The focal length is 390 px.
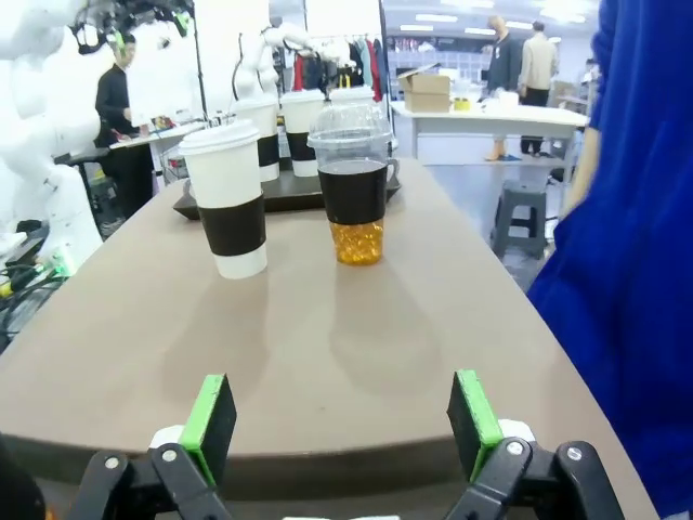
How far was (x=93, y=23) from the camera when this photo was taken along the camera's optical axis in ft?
1.315

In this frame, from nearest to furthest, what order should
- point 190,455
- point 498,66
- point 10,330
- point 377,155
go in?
point 190,455, point 377,155, point 10,330, point 498,66

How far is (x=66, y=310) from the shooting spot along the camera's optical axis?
0.404m

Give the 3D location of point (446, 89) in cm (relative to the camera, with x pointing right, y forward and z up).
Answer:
(46.1, 165.4, 84.2)

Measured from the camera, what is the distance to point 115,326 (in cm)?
37.1

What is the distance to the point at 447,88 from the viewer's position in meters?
1.652

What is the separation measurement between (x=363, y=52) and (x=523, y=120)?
8.510ft

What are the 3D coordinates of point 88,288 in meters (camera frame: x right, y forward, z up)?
(-0.352, 0.451, -0.025)

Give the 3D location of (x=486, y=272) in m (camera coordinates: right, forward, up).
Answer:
(0.157, 0.424, -0.002)

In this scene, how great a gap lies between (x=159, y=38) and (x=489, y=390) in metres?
2.852

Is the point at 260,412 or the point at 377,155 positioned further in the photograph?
the point at 377,155

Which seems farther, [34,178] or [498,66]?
[498,66]

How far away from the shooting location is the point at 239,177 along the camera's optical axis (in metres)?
0.387

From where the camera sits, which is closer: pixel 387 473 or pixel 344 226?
pixel 387 473

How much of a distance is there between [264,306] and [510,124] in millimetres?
1767

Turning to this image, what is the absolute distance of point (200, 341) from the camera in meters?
0.345

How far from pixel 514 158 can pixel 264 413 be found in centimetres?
491.9

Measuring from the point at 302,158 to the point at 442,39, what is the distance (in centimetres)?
502.3

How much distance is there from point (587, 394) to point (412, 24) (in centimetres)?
545.1

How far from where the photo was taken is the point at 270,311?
0.385 metres

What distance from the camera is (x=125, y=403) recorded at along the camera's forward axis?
27.4 centimetres

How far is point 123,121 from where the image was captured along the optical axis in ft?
7.877

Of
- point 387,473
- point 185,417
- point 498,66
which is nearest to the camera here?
point 387,473
